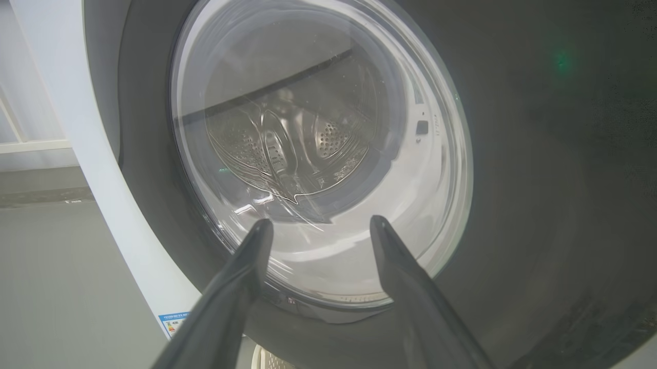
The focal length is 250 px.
Input: From the spot at pixel (179, 109), how far is the spot at pixel (309, 159)?
[a] 199 millimeters [b] 333 millimeters
Output: [a] 199 millimeters
Input: From the spot at pixel (109, 35), how far is the spot at pixel (130, 190)?
[a] 339 millimeters [b] 172 millimeters [c] 241 millimeters
Output: [b] 172 millimeters
Input: From the spot at pixel (178, 231), how far is the spot at pixel (68, 299)?
[a] 367 millimeters [b] 552 millimeters
Output: [b] 552 millimeters
Input: depth check: the spot at pixel (130, 190) beyond the spot at pixel (109, 35)?
[a] No [b] Yes
Output: [b] Yes
